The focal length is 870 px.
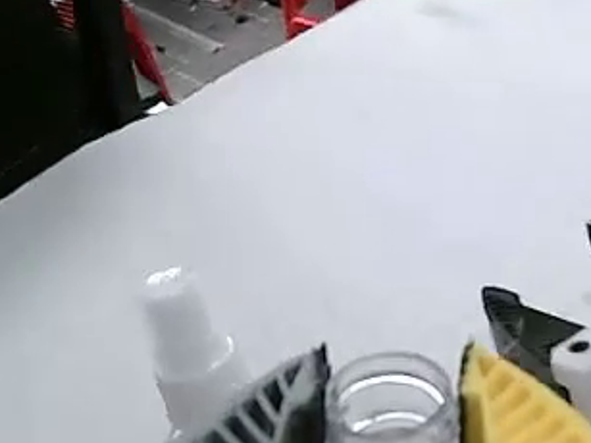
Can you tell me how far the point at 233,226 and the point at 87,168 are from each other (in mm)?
107

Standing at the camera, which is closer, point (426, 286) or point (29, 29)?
point (426, 286)

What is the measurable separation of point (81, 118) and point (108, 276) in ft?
0.856

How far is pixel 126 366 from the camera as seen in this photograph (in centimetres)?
40.2

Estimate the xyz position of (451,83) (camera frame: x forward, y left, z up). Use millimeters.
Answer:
(516, -94, 83)

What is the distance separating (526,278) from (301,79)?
0.217 m

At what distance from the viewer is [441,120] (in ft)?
1.612

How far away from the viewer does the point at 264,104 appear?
0.531 meters

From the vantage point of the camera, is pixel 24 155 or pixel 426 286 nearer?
pixel 426 286

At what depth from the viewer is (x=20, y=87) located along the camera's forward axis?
625 millimetres

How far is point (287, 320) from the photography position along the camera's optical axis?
0.404 meters

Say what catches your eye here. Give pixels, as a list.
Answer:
- uncapped bottle [384,436]

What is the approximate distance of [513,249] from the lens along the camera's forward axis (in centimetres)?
40.8

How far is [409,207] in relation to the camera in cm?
44.5

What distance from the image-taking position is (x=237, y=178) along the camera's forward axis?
486mm

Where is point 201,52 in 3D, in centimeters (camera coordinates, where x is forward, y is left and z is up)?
(195.3, 20.6, 37.1)

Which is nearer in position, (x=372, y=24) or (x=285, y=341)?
(x=285, y=341)

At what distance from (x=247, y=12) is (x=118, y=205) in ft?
5.357
